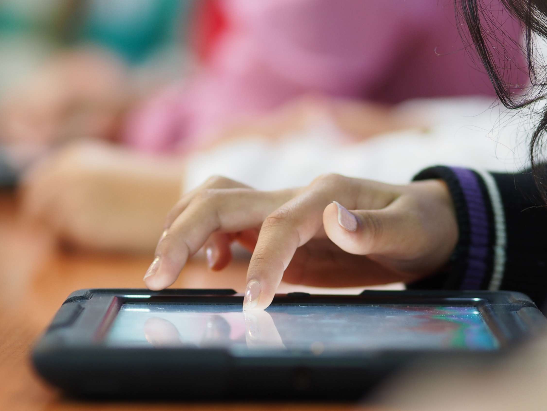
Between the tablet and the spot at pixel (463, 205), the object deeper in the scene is the spot at pixel (463, 205).
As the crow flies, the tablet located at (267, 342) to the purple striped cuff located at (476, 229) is 16.1 cm.
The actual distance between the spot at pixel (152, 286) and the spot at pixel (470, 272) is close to 16.0 cm.
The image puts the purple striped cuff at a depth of 49.3 cm.
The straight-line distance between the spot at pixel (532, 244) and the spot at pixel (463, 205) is 4.1 cm.
